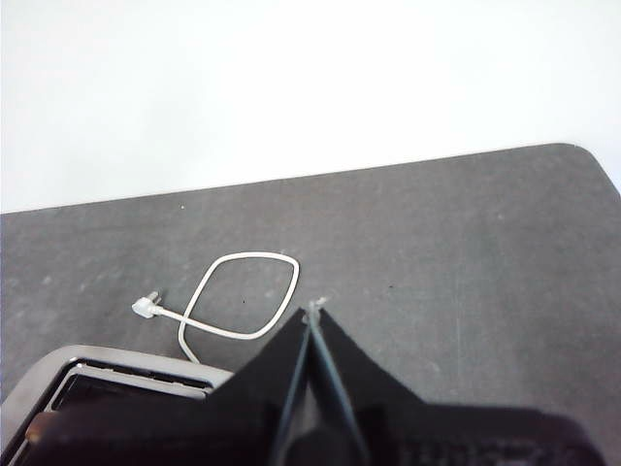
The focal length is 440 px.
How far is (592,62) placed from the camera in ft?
2.26

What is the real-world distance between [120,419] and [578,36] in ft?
2.63

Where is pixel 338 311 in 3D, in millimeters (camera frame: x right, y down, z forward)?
(29, 116, 638)

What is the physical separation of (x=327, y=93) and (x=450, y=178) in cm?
26.7

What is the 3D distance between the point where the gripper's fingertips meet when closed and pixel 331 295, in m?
0.53

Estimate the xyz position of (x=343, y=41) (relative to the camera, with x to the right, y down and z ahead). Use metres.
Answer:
(0.038, -0.293, 0.675)

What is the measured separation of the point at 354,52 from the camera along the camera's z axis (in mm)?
688

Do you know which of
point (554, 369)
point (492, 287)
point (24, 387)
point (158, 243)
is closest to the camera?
point (24, 387)

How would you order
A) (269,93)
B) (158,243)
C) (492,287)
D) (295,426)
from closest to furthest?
1. (295,426)
2. (492,287)
3. (269,93)
4. (158,243)

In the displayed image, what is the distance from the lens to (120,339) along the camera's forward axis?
2.177 ft

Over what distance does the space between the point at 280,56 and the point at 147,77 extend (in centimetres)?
22.6

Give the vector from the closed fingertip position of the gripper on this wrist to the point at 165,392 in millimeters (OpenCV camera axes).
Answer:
(-136, 118, 258)

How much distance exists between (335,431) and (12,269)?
0.91 metres

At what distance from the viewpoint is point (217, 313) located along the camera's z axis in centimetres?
67.0

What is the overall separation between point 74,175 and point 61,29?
0.30m

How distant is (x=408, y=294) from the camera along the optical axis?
0.64 m

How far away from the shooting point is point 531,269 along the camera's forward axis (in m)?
0.63

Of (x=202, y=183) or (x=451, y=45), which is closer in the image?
(x=451, y=45)

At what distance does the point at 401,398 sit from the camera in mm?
81

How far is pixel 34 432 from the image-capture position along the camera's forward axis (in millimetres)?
366

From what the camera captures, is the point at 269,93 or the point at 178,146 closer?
the point at 269,93

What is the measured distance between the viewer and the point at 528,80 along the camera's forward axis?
2.342ft

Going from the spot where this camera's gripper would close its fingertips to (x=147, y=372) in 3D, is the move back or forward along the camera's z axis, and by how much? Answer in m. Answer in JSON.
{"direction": "forward", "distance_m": 0.275}

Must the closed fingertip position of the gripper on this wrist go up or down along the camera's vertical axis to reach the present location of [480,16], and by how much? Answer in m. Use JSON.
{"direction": "up", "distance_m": 0.342}

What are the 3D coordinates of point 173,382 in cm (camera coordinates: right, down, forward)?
(-13.2, 13.7, 39.9)

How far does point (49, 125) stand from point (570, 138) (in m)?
0.94
